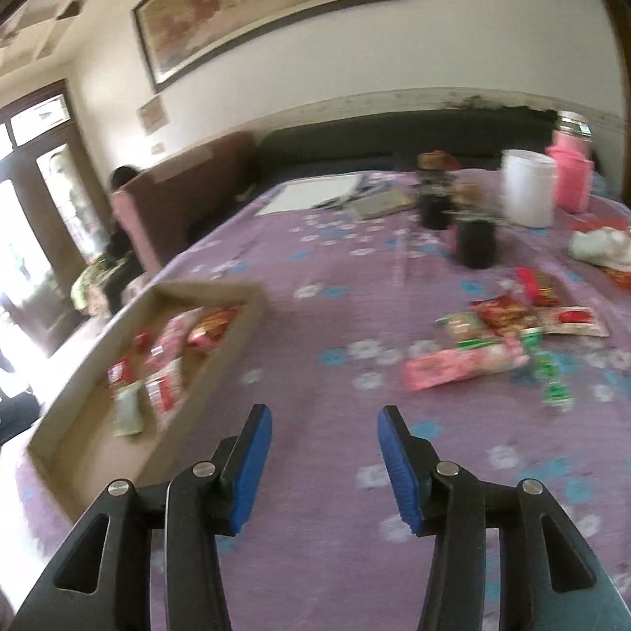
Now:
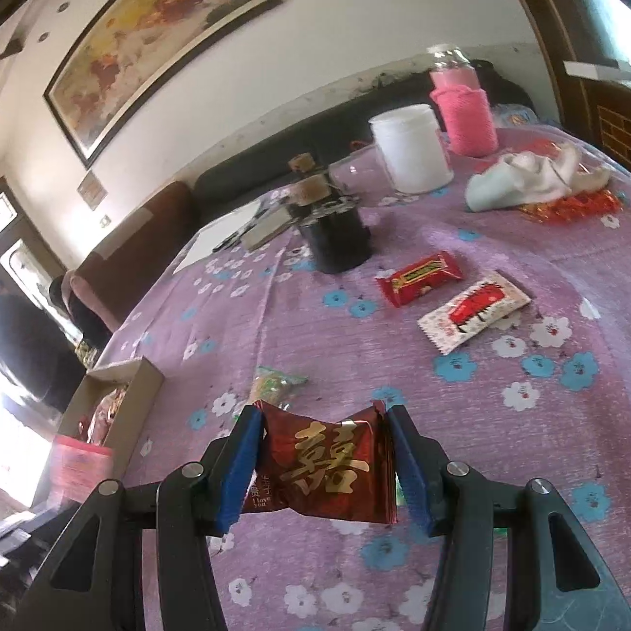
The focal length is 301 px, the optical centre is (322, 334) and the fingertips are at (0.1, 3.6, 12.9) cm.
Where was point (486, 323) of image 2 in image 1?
[584, 340]
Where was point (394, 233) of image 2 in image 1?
[515, 253]
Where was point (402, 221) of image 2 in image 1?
[523, 245]
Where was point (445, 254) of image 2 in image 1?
[558, 284]
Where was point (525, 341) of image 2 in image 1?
[605, 359]
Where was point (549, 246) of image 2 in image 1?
[620, 303]
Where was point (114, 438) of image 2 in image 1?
[216, 357]
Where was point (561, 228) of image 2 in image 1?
[628, 293]
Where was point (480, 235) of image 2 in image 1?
[581, 279]
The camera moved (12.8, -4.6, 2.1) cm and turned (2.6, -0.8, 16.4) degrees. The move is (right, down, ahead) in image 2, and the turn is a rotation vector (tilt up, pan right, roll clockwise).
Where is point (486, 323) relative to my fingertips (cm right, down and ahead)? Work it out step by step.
Match in image 1: (584, 340)
Lens distortion: too large to triangulate
Estimated depth ≈ 17.2 cm
Right of the camera ≈ 10.5 cm
Down from the camera ≈ -0.7 cm
From the fingertips = (right, down, depth) - fingertips = (10.5, -0.7, 17.2) - (0.1, 3.6, 12.9) = (10.4, -4.3, 4.3) cm
Between the fingers? no
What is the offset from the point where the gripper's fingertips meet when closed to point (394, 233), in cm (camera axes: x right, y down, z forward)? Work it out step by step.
Match in image 1: (515, 253)
Lens distortion: too large to triangulate
Estimated depth ≈ 28.1 cm
Right of the camera ≈ 7.1 cm
Down from the camera ≈ -10.0 cm
From the fingertips = (right, down, depth) - fingertips = (7.1, -10.0, 28.1) - (0.1, 3.6, 12.9) = (7.0, -13.6, 15.2) cm
Between the fingers? no
